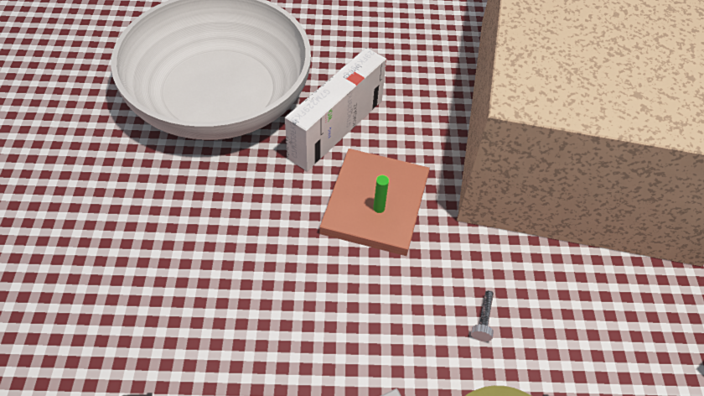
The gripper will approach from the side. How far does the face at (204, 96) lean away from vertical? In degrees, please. 90°.
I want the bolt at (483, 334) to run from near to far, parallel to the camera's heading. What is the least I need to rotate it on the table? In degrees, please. 13°.
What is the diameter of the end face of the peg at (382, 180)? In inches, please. 0.3 inches.
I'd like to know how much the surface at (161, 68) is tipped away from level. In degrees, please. 31°.
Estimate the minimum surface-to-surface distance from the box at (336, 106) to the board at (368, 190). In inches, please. 0.5 inches.
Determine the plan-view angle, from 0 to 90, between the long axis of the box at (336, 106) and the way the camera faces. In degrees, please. 35°.
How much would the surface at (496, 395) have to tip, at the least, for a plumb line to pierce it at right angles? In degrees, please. 0°.
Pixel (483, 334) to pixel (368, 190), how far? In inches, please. 4.5 inches.
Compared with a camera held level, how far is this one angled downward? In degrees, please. 54°.
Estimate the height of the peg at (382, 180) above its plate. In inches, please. 1.1 inches.
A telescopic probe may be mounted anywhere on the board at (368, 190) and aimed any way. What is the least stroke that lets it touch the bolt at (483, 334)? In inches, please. 2.0 inches.
